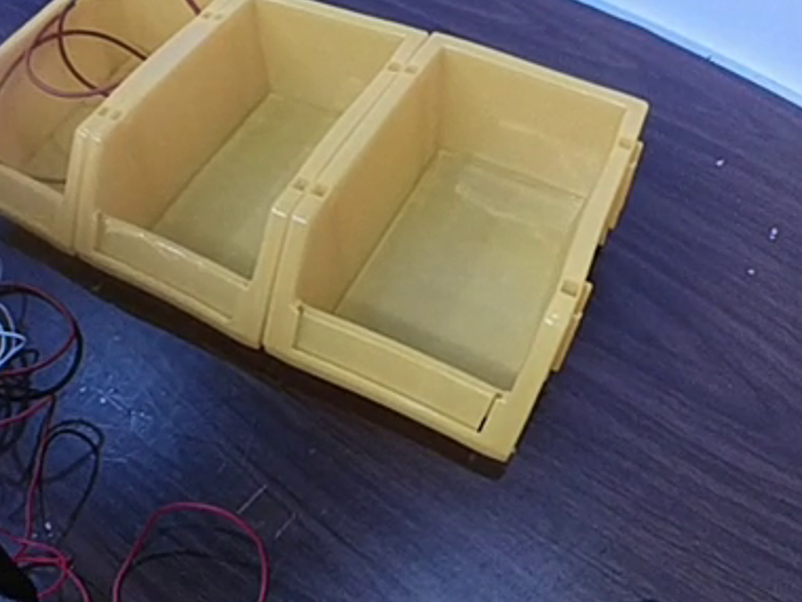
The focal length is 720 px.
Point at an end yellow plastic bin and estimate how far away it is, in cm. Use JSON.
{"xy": [429, 292], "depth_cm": 36.2}
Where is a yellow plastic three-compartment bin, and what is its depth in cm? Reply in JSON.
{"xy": [383, 201], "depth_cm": 36.3}
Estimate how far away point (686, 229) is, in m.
0.392
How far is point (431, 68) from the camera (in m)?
0.356
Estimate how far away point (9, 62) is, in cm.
37.3
